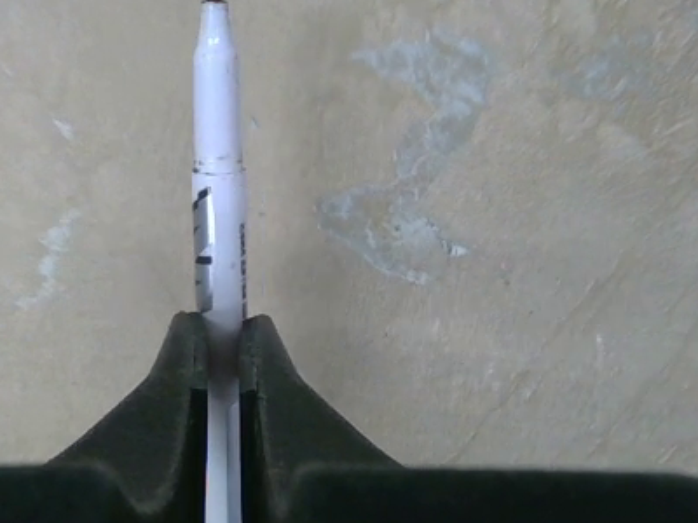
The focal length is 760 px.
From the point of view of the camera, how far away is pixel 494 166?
0.605 feet

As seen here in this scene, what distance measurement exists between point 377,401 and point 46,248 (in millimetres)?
93

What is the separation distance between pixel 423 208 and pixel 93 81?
84 millimetres

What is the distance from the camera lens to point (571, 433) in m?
0.20

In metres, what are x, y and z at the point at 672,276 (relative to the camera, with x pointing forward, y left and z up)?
(0.195, -0.077, -0.003)

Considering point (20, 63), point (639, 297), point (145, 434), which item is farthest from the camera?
point (639, 297)

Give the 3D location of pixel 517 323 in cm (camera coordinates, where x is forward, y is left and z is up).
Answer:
(19.5, -4.1, -1.5)

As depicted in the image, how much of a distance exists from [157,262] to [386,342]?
0.06 metres

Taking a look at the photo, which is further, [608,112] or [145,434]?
[608,112]

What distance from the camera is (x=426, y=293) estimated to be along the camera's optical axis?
19.1cm

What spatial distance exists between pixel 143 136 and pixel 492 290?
9.3 centimetres

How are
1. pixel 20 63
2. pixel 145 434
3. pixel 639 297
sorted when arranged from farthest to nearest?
pixel 639 297 > pixel 20 63 > pixel 145 434

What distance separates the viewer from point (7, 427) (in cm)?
19.2

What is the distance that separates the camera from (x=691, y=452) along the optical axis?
0.684 feet

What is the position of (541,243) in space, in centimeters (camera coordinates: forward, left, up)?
(19.0, -4.5, 0.4)

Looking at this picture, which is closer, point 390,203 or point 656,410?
point 390,203

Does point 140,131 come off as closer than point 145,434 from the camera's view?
No

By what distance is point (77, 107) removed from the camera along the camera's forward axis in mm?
172

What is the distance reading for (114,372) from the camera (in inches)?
7.47

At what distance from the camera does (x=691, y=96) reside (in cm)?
18.4

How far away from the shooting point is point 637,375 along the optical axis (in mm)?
202

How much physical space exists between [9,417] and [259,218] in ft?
0.28
